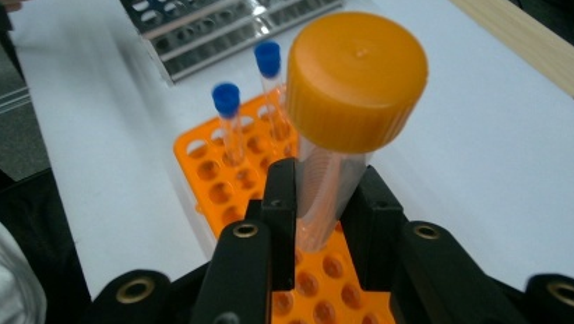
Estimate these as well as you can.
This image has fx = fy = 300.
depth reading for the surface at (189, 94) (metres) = 0.335
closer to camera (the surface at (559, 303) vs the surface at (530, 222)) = surface at (559, 303)
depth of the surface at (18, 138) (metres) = 1.086
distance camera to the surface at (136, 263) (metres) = 0.261
